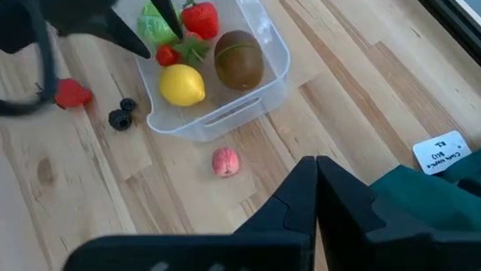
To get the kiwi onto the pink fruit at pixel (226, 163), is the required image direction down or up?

down

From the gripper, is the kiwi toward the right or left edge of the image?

left

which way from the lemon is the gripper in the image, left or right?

right

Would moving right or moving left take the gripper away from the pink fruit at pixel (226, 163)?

right

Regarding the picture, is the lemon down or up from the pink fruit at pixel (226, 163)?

up

